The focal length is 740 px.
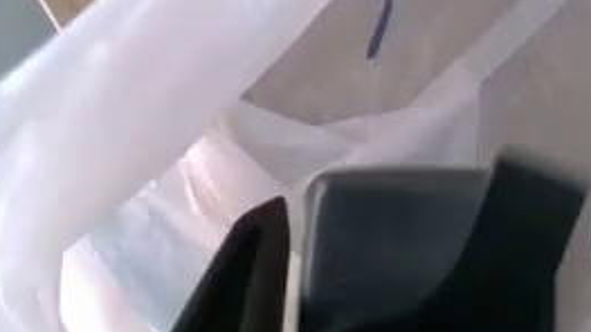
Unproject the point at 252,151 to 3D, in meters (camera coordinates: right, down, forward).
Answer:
(-0.011, -0.004, 0.205)

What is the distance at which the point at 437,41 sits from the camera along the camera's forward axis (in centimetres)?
19.9

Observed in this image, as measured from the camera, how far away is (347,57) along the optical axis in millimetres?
204

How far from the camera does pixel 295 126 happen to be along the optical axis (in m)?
0.204

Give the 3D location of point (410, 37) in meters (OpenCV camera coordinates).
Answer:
(0.032, -0.034, 0.200)

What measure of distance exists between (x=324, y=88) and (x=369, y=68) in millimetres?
13

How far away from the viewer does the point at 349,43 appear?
0.204 m

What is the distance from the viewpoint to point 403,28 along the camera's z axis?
0.200 meters

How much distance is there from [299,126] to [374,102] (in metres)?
0.021

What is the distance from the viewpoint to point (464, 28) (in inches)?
7.81

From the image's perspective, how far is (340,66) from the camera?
20.5 cm

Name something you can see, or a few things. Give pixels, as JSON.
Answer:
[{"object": "bag", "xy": [1, 306]}]

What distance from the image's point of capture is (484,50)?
0.645ft
